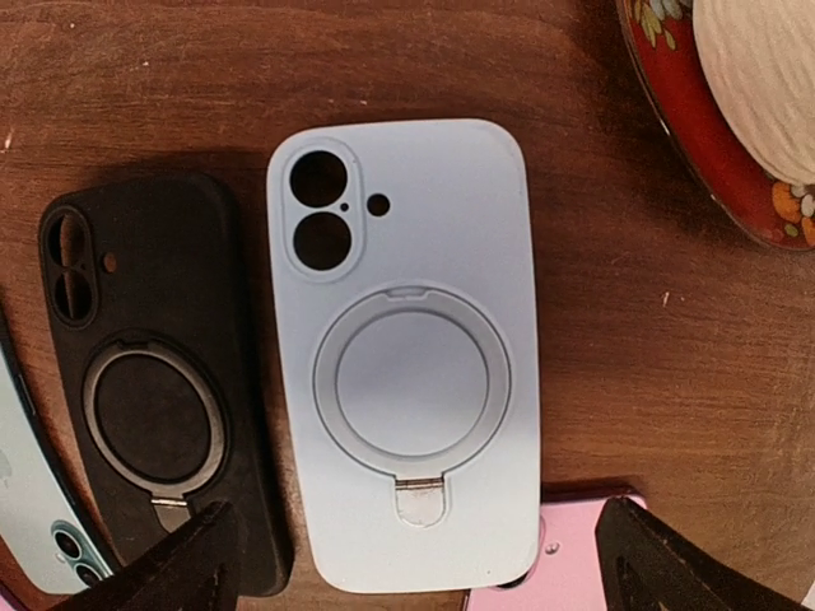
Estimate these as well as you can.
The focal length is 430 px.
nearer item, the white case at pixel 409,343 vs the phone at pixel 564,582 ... The white case.
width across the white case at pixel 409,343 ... 7.3cm.
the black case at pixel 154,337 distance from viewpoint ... 11.6cm.
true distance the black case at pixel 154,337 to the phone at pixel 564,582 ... 17.7cm.
